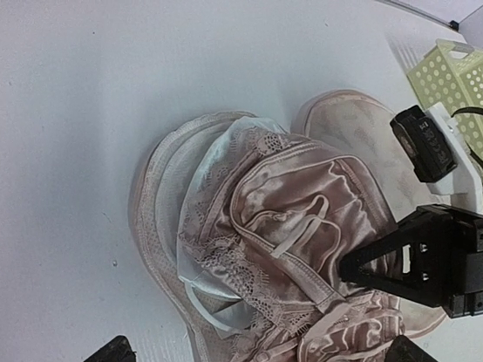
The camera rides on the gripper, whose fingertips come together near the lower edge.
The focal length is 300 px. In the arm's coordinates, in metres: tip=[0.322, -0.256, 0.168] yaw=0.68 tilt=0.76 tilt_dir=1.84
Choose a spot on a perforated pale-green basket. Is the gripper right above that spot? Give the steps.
Perforated pale-green basket: pixel (456, 76)
Going straight down, the gripper lands at: (201, 314)
Gap right in the image ≈ 0.316 m
Gap up in the image ≈ 0.283 m
Image right, in the arm's axes = (cos(yaw), sin(yaw)) = (cos(0.68), sin(0.68)) = (0.778, 0.629)
Image up, in the arm's axes = (-sin(yaw), cos(yaw)) = (-0.629, 0.778)
Move = gap right × image right + gap up × image up = 0.316 × (0.778, 0.629) + 0.283 × (-0.629, 0.778) = (0.068, 0.419) m
Target = tip + move = (0.322, -0.256) + (0.068, 0.419) = (0.390, 0.163) m
Length of the move = √(0.068² + 0.419²) = 0.424 m
Lined up (within 0.02 m)? 0.424 ≥ 0.02, so no
